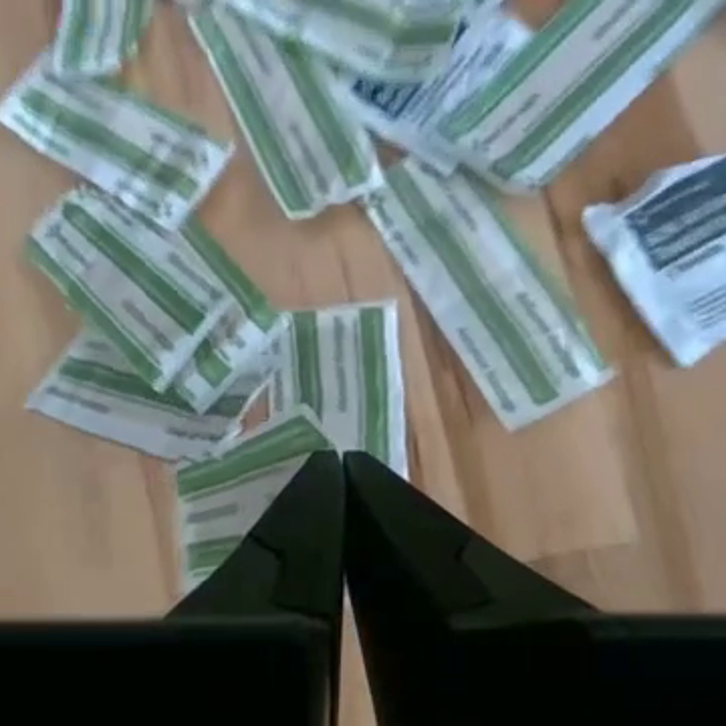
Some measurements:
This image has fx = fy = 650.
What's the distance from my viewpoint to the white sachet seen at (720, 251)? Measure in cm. 17.6 cm
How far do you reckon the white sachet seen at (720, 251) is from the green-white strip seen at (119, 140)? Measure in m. 0.186 m
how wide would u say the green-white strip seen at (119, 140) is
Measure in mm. 32 mm
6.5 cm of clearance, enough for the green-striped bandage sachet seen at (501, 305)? yes
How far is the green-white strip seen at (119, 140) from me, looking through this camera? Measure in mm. 221 mm
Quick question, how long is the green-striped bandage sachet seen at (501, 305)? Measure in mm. 86 mm
